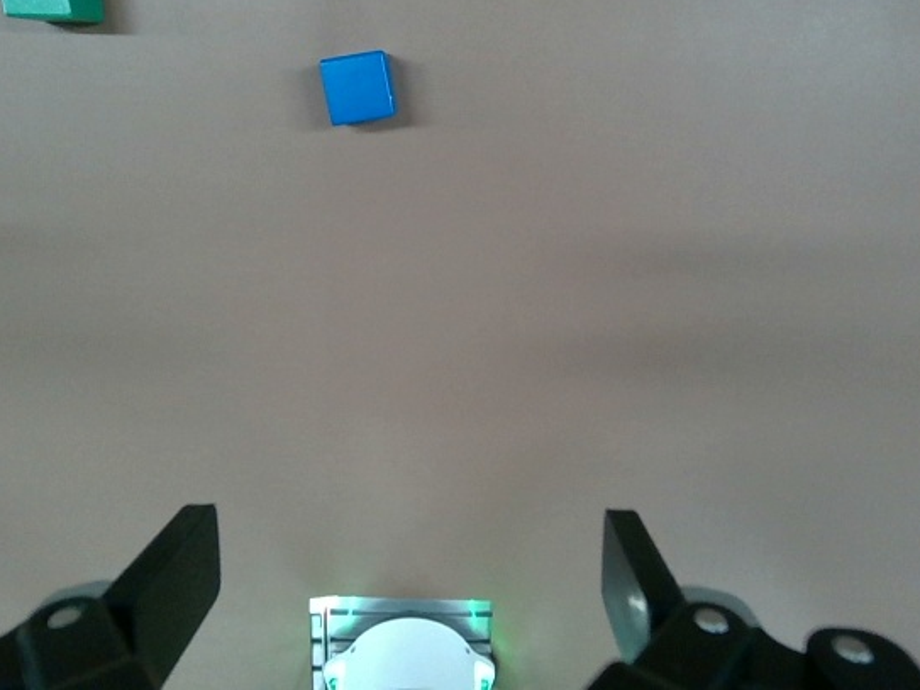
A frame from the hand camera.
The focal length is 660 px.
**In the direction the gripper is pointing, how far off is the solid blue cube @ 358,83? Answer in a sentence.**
Only counting the approach direction, the solid blue cube @ 358,83 is forward of the fingertip plane by 355mm.

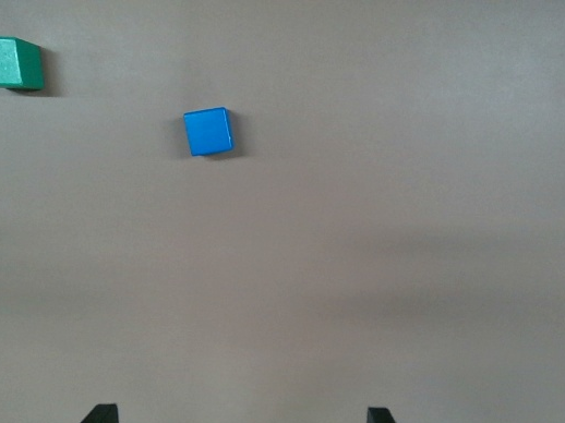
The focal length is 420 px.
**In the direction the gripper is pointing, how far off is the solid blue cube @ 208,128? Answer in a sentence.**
Only counting the approach direction, the solid blue cube @ 208,128 is forward of the fingertip plane by 352mm.

